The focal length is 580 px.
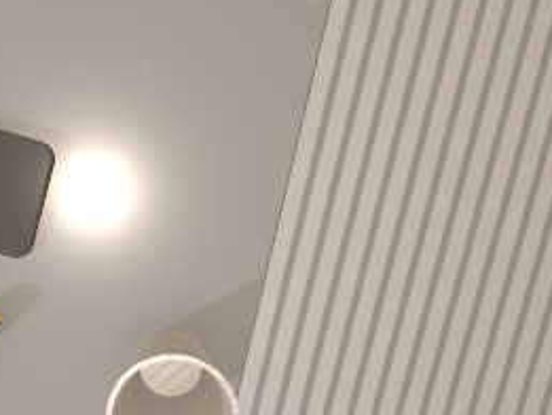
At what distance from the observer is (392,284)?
55.06 inches

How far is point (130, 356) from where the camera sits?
371 mm

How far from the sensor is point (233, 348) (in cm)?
38.4

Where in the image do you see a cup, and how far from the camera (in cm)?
[172, 411], 35.1 cm

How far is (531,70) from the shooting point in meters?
1.453
